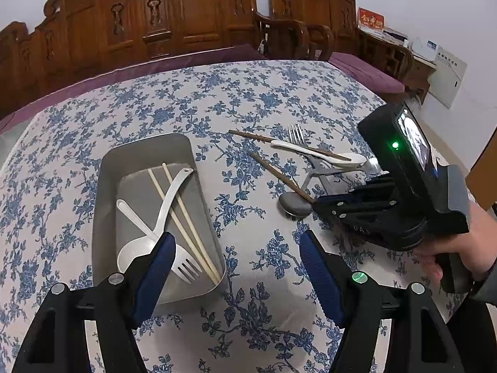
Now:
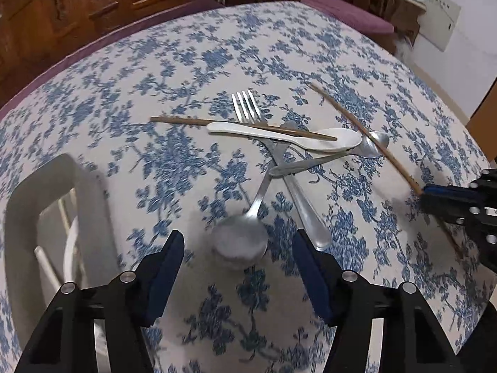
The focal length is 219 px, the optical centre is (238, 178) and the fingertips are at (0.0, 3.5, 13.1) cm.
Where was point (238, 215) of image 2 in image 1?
[292, 192]
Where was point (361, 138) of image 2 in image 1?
[365, 159]
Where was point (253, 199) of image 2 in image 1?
[301, 186]
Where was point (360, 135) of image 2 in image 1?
[365, 158]
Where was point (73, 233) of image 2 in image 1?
[177, 184]
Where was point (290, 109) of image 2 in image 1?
[322, 140]
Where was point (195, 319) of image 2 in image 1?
[264, 251]
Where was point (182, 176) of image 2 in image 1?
[255, 168]
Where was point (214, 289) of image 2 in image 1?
[278, 232]
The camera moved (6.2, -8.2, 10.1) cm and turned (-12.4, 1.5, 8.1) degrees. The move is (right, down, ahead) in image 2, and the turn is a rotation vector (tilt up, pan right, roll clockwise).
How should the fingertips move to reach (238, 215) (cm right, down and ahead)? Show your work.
Match in image 1: (292, 192)
Lens distortion: small
Without the rotation = (292, 192) rotated by (12.4, -1.5, -8.1) degrees = (285, 137)
Shift in y = 137 − 215 = -78 px
Pixels from centre = 137 − 178 = -41 px
Depth = (focal length × move down − pixels from centre × move ahead) / shift = (219 × (-8.2) − (-41) × 10.1) / (-78) = (-1795.8 − (-414.1)) / (-78) = -1381.7 / (-78) = 17.7 cm
Right of the camera = (x − centre x) × depth / focal length = (238 − 238) × 17.7 / 219 = 0.0 cm
Down from the camera = (y − centre y) × depth / focal length = (215 − 178) × 17.7 / 219 = 3.0 cm
From the fingertips = (right, down, depth) − fingertips = (0.0, 3.0, 17.7) − (0.0, 3.5, 13.1) = (0.0, -0.5, 4.6) cm
Would the fingertips close on that exact spot? no
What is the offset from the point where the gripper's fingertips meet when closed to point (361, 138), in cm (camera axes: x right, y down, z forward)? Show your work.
Match in image 1: (365, 159)
Lens distortion: large, but it has little effect on this depth
Without the rotation = (365, 159) rotated by (12.4, -1.5, -8.1) degrees = (356, 92)
Shift in y = 92 − 138 = -46 px
Pixels from centre = 92 − 178 = -86 px
Depth = (focal length × move down − pixels from centre × move ahead) / shift = (219 × (-8.2) − (-86) × 10.1) / (-46) = (-1795.8 − (-868.6)) / (-46) = -927.2 / (-46) = 20.2 cm
Right of the camera ≈ 13.0 cm
Down from the camera ≈ -4.3 cm
From the fingertips = (right, down, depth) − fingertips = (13.0, -4.3, 20.2) − (0.0, 3.5, 13.1) = (13.0, -7.8, 7.1) cm
Would the fingertips close on that exact spot? no
